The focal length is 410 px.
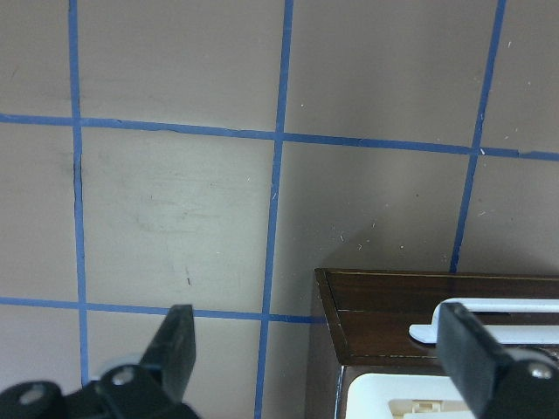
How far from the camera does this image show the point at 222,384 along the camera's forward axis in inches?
22.06

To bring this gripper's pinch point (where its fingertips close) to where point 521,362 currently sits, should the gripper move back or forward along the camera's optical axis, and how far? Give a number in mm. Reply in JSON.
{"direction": "back", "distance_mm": 59}

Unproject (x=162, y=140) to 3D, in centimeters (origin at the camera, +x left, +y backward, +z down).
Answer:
(14.8, -48.6, -8.0)

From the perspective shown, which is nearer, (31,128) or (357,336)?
(357,336)

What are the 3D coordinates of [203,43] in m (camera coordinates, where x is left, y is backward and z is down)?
(0.095, -0.463, -0.188)

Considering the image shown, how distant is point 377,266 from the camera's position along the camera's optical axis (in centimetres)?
52.7

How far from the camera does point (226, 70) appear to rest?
0.470m

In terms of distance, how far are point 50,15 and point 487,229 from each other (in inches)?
22.73

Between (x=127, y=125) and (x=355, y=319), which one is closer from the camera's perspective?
(x=355, y=319)

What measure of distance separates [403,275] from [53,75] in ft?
1.570

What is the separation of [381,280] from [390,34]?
0.942ft

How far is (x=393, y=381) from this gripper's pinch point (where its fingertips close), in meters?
0.189

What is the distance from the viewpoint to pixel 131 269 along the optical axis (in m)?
0.521

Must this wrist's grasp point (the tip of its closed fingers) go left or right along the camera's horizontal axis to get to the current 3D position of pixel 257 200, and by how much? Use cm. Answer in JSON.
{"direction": "left", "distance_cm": 4.8}

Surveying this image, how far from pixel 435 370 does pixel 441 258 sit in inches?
9.14

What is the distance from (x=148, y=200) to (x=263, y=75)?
0.204 meters

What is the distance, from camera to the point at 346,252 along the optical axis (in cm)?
52.2

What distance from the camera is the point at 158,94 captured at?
1.555ft

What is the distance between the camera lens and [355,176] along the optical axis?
1.643ft

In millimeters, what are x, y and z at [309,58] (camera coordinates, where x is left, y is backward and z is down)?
(-27, -469, -173)

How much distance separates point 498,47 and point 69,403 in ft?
1.744

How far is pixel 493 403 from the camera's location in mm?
80

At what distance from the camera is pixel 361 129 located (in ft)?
1.602

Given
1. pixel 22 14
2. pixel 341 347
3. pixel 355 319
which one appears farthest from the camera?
pixel 22 14

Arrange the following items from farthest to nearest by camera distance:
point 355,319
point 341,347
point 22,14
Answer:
point 22,14 > point 355,319 > point 341,347

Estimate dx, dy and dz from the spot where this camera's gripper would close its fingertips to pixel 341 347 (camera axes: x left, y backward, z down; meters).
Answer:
(-0.036, -0.189, 0.080)

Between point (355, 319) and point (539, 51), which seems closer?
point (355, 319)
